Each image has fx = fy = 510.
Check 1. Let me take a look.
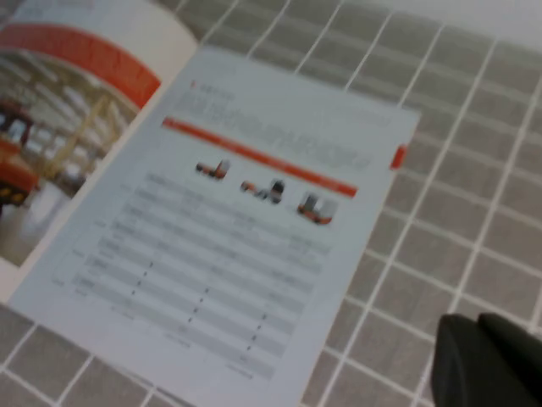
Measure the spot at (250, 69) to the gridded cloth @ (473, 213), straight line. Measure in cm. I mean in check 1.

Approximately 22.6 cm

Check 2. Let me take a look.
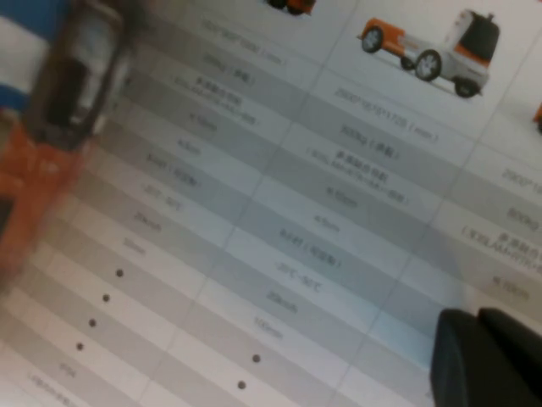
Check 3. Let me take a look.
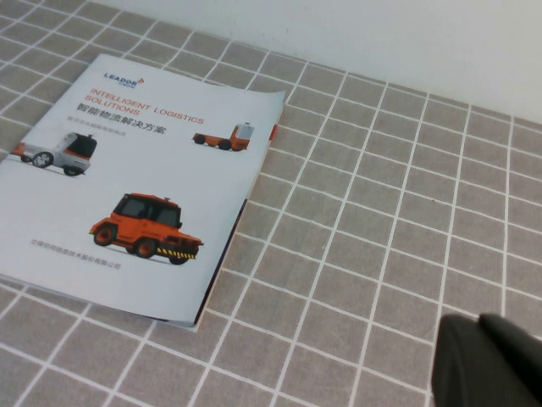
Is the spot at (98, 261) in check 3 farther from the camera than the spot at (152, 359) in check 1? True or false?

True

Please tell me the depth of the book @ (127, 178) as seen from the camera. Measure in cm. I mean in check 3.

Approximately 45.2 cm

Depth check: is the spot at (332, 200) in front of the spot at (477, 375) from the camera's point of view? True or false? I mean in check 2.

False

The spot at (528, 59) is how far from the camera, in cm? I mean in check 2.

Approximately 12.6 cm

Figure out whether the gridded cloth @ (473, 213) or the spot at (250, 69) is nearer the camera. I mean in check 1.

The gridded cloth @ (473, 213)

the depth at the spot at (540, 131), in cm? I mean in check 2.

Approximately 12.4 cm

